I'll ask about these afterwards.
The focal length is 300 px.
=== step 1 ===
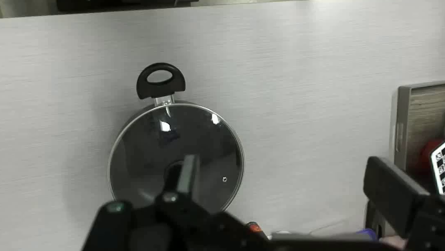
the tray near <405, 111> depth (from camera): 757mm
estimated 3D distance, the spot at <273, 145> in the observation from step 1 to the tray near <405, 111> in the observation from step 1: 349mm
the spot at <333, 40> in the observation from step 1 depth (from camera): 694mm
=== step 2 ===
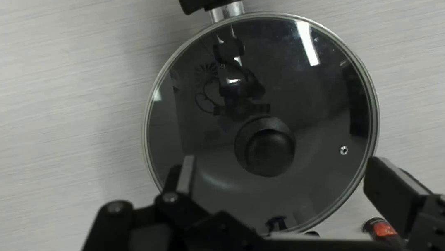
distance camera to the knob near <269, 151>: 281mm
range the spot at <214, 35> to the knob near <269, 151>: 129mm
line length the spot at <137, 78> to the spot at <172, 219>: 341mm
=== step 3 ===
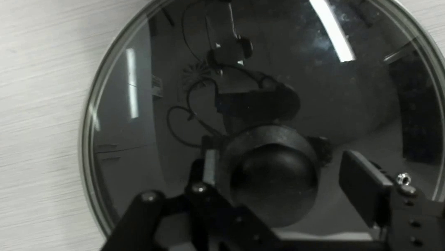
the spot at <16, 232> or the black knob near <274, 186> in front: the black knob near <274, 186>
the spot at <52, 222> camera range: 350mm
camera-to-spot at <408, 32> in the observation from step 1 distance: 735mm
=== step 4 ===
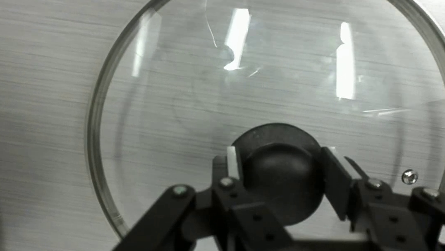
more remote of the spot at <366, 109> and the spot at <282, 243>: the spot at <366, 109>
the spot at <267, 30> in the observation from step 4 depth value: 219mm
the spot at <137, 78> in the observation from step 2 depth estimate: 415mm
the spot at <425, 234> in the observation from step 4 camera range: 115mm
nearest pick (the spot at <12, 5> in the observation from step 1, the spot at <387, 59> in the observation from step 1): the spot at <387, 59> in the observation from step 1
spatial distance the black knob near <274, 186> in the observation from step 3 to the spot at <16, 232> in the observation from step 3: 346mm
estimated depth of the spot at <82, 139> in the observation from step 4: 252mm
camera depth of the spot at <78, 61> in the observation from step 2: 408mm
